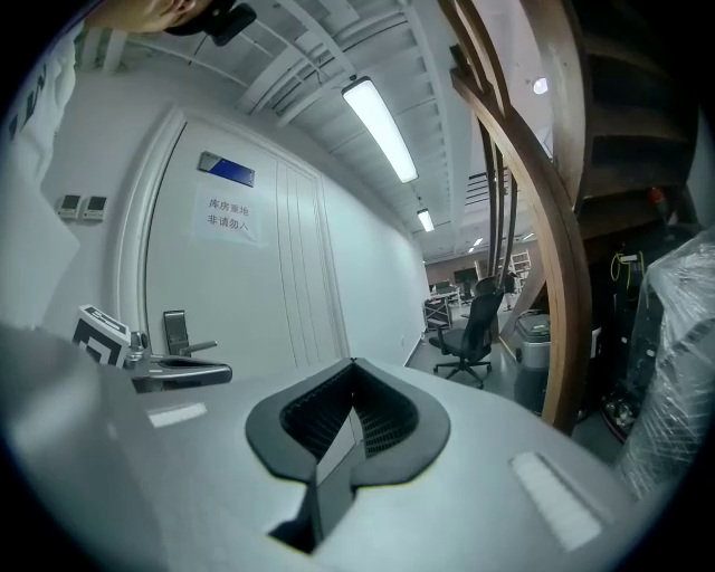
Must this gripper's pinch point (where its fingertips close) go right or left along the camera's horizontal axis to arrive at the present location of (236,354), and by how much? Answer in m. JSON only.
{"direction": "left", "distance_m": 0.435}

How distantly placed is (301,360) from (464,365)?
1.543 metres

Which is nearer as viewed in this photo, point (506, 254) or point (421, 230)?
point (506, 254)

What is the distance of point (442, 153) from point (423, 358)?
99.46 inches

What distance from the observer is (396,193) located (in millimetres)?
2275

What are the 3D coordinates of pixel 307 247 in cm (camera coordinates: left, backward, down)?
(28.4, -93.1, -19.6)

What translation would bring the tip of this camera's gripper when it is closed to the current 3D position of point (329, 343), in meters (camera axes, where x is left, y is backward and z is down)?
(0.155, -0.812, 0.300)

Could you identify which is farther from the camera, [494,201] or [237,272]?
[494,201]

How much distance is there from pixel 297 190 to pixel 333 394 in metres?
1.113

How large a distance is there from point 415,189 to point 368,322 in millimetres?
2032

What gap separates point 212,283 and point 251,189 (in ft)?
1.580

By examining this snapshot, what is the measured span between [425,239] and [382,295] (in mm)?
2451

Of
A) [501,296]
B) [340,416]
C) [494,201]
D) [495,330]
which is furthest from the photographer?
[495,330]

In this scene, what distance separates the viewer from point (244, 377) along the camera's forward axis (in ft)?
1.663

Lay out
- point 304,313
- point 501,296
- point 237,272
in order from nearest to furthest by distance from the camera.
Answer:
point 237,272, point 304,313, point 501,296

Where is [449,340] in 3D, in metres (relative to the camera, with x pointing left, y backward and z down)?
(-0.851, -1.394, 0.540)

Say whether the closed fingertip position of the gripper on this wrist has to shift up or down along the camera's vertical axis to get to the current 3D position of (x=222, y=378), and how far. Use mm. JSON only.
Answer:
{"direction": "down", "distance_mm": 63}

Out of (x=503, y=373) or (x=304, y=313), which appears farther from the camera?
(x=503, y=373)

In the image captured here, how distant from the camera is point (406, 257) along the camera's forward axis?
276.5cm

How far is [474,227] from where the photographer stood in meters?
2.999

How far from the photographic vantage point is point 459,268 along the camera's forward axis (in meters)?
3.491

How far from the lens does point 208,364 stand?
152mm

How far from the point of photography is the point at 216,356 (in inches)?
17.63

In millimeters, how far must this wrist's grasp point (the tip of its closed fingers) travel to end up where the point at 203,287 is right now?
633

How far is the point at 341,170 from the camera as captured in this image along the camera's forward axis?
1.472m

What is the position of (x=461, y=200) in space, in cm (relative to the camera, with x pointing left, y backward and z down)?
(-159.6, -218.3, -124.1)

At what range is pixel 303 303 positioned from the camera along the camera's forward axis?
0.832m
